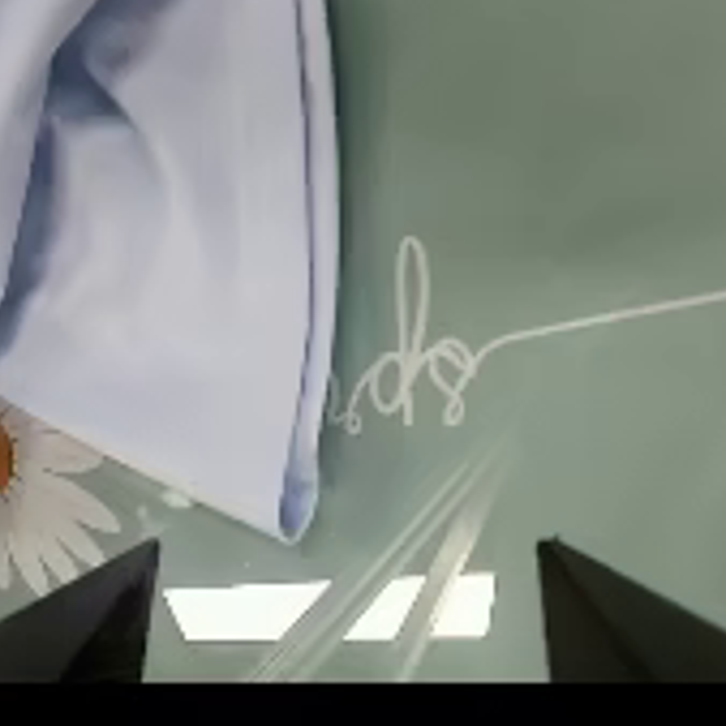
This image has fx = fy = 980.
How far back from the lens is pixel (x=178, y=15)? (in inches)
I'd estimate 9.2 in.

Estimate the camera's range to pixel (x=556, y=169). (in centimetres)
20.7 cm or so.

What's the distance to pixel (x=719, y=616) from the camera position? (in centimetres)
Close to 23.2 cm.

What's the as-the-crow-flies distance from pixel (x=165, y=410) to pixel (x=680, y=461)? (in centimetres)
I get 14.6 cm.

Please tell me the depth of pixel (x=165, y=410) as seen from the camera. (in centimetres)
Close to 28.9 cm.

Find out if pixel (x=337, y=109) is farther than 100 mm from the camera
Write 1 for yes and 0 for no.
1

